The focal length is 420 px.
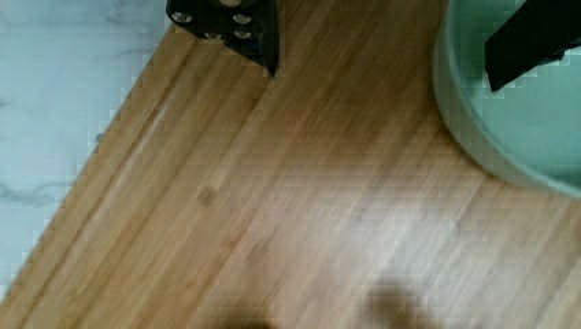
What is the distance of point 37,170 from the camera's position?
0.788ft

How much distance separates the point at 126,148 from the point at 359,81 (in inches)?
4.85

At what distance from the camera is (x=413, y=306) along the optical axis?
195mm

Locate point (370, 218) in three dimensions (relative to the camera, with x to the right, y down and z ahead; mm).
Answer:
(35, 28, 201)

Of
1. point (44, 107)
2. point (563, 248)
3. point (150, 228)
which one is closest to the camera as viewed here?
point (563, 248)

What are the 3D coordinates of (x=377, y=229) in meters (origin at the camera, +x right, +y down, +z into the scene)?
(0.038, 0.033, 0.200)

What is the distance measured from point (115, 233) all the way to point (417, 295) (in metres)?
0.15

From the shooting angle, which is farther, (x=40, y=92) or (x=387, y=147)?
(x=40, y=92)

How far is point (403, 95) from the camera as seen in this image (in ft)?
0.67

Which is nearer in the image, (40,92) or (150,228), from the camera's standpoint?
(150,228)

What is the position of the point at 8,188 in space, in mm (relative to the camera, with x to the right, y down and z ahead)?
(-164, 16, 241)

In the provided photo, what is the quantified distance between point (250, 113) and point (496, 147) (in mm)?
116

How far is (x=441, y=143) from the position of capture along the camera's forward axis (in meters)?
0.20

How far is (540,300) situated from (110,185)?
21.2cm

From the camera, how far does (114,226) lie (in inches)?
8.45

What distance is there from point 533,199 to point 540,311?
0.05 meters

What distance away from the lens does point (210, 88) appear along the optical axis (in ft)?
0.71

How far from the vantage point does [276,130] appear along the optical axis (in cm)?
21.1

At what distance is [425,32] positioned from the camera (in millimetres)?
206

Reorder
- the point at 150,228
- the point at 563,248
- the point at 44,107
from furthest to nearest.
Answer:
the point at 44,107
the point at 150,228
the point at 563,248

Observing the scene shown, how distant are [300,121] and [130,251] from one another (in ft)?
0.35

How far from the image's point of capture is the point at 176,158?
0.705 feet

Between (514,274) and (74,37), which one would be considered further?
(74,37)
